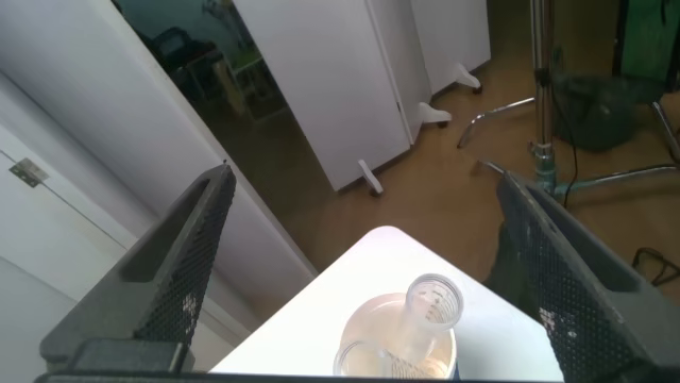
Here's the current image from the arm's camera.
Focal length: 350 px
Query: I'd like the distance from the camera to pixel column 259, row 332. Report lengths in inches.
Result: 14.4 inches.
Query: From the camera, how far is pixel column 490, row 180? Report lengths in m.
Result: 1.315 metres.
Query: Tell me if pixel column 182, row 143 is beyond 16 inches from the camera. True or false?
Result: True.
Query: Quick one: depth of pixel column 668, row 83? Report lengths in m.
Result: 1.257 metres.
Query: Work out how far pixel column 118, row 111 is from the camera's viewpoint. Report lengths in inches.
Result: 30.2 inches.
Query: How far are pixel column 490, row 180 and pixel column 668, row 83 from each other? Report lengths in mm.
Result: 729 millimetres.
